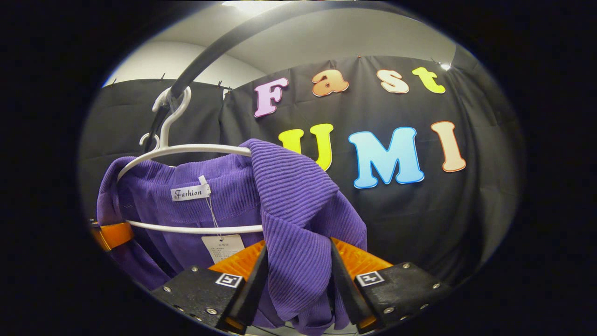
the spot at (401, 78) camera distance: 23 inches.
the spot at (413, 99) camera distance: 22 inches.
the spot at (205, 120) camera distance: 37 inches.
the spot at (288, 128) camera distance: 35 inches.
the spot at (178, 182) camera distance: 5 inches.
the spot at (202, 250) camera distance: 5 inches.
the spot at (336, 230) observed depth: 5 inches.
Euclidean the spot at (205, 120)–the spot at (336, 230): 49 inches.
